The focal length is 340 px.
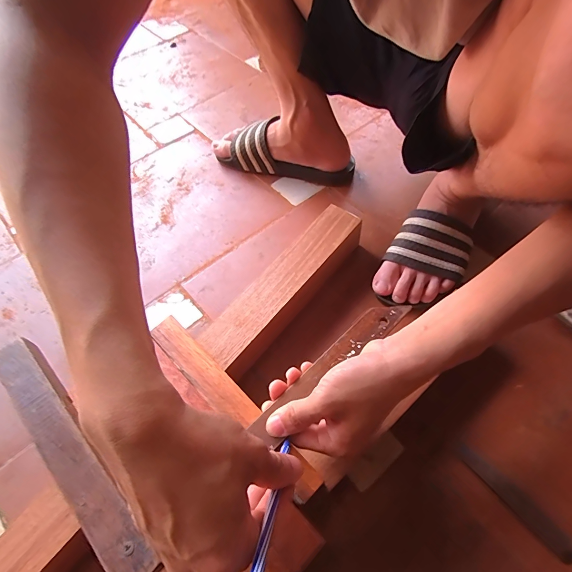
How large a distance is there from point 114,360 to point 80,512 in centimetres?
18.1

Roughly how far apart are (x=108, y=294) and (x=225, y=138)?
548mm

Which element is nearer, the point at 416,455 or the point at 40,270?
the point at 40,270

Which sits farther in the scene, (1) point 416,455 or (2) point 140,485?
(1) point 416,455

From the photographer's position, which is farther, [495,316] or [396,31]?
[396,31]

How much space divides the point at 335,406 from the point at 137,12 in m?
0.288

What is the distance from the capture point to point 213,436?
0.184m

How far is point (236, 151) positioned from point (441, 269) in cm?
39.8

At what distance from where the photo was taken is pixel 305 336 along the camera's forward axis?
0.457 meters

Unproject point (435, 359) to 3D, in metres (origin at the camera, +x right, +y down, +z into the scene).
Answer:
(0.114, 0.057, 0.251)

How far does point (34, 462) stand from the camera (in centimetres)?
39.8

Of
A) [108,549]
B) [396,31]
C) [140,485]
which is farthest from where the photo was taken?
[396,31]

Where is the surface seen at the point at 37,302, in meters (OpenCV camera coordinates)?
(-0.364, 0.026, 0.529)

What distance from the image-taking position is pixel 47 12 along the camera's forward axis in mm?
203

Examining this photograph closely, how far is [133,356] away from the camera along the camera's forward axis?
174 mm

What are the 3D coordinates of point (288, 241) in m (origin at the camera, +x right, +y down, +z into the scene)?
(0.007, -0.069, 0.559)

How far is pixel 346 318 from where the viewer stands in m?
0.463

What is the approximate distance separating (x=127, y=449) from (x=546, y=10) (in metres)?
0.287

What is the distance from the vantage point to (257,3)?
0.437 meters

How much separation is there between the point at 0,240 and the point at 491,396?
0.778m

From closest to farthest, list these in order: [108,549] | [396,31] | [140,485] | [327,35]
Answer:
[140,485]
[108,549]
[396,31]
[327,35]

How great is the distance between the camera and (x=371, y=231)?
551mm

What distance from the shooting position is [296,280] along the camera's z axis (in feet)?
1.458
